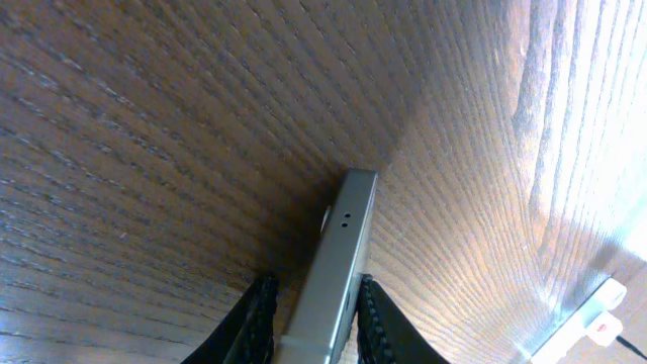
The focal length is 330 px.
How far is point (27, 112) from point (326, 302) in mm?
57

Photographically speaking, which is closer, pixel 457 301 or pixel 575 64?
pixel 575 64

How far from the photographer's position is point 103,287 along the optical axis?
70 millimetres

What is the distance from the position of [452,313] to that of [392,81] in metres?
0.180

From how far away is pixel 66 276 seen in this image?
6.4cm

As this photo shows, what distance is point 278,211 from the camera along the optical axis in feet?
0.278

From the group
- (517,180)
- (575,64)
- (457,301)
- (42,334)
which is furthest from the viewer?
(457,301)

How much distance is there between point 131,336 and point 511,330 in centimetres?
38.8

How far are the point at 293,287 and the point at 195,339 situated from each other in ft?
0.103

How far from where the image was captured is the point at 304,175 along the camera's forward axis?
0.083 m

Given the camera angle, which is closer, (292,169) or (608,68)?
(292,169)

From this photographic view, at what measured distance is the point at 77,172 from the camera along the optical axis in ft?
0.183

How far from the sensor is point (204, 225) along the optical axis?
75 millimetres

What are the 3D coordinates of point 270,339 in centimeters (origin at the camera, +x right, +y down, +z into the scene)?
(-1.4, 4.0, 8.4)

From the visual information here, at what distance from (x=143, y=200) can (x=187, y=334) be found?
0.047 m

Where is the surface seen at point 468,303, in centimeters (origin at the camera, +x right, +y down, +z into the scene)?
(9.4, 8.0, 21.7)

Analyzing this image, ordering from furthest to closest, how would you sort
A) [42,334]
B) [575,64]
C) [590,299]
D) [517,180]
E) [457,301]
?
[590,299]
[457,301]
[517,180]
[575,64]
[42,334]

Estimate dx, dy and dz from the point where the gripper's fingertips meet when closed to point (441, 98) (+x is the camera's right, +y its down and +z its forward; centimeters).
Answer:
(3.5, -5.8, 0.0)

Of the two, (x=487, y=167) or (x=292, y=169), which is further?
(x=487, y=167)

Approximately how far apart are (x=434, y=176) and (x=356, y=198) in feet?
0.146

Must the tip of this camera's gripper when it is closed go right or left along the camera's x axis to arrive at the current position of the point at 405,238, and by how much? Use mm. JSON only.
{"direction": "right", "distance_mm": 32}

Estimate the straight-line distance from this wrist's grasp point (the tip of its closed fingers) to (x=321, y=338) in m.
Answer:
0.038

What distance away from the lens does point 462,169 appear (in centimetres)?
12.3

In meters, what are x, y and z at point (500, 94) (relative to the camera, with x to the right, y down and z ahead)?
(0.059, -0.030, 0.111)

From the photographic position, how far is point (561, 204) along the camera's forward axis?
0.214 m

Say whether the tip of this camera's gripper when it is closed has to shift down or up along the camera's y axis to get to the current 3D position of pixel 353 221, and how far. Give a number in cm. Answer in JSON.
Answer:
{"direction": "up", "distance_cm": 2.5}

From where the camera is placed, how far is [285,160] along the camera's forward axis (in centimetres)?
7.7
